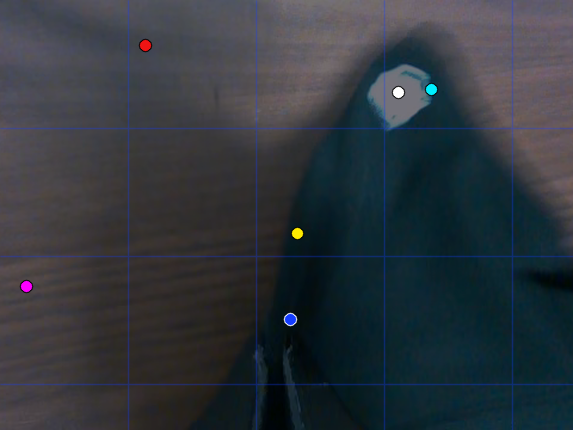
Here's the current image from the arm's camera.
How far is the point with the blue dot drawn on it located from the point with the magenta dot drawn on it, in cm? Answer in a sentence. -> Straight-line distance, the point with the blue dot drawn on it to the point with the magenta dot drawn on it: 9.0 cm.
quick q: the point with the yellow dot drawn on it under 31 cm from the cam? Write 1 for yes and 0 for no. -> 1
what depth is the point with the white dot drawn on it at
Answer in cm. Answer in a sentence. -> Along the camera's viewing axis, the point with the white dot drawn on it is 16.2 cm out.
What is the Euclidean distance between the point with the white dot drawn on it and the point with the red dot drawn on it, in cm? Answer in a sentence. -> The Euclidean distance from the point with the white dot drawn on it to the point with the red dot drawn on it measures 10.6 cm.
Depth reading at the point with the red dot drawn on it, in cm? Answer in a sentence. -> The camera is separated from the point with the red dot drawn on it by 15.4 cm.
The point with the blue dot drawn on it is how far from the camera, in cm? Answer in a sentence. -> From the lens, the point with the blue dot drawn on it is about 13.6 cm away.
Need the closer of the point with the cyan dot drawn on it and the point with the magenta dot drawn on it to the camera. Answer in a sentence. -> Between the point with the cyan dot drawn on it and the point with the magenta dot drawn on it, the one closer to the camera is the point with the magenta dot drawn on it.
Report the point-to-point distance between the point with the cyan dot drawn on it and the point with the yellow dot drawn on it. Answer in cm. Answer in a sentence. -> In the real scene, the point with the cyan dot drawn on it and the point with the yellow dot drawn on it are separated by 8.7 cm, point to point.
